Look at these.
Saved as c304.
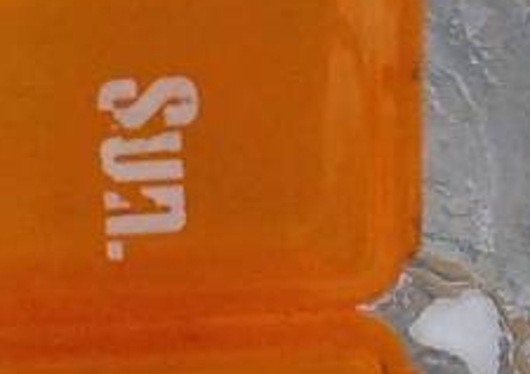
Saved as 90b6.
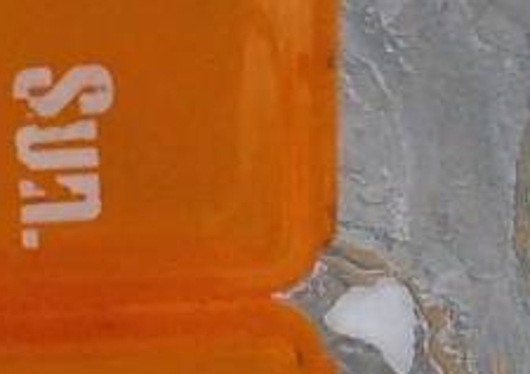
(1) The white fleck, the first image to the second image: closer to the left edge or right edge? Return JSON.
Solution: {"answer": "left edge"}
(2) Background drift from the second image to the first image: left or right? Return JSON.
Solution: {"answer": "right"}
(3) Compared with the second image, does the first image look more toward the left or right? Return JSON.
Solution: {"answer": "left"}
